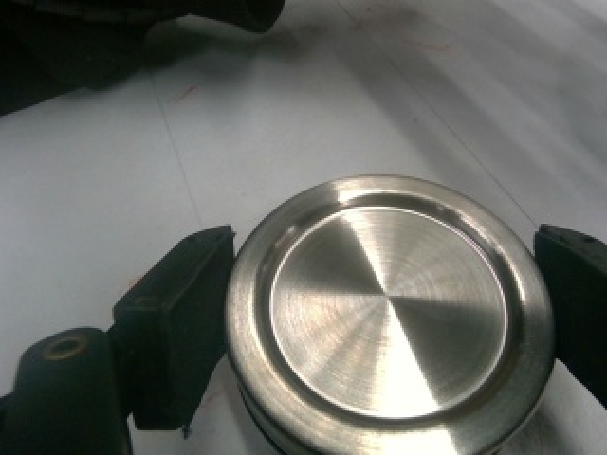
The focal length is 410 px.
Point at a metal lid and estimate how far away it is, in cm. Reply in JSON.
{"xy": [389, 332], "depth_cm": 7.6}
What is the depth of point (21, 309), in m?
0.114
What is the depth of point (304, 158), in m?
0.142
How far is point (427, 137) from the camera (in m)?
0.146
